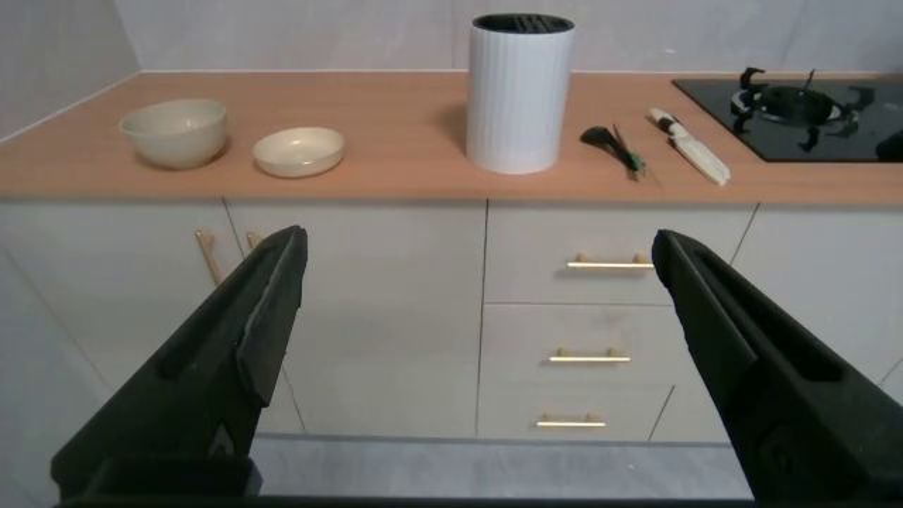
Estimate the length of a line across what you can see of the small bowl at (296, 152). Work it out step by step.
Real size ≈ 13.5 cm
Edge pixels: (253, 152), (343, 152)
Apparent size = 343 - 253 = 90 px
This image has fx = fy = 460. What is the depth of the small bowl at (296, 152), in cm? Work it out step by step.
Depth = focal length * real size / apparent size = 460 * 13.5 / 90 = 69.0 cm
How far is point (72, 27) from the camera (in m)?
0.89
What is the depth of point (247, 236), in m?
0.70
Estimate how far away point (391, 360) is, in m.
0.87
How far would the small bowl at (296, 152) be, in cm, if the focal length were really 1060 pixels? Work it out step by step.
Depth = focal length * real size / apparent size = 1060 * 13.5 / 90 = 159.0 cm
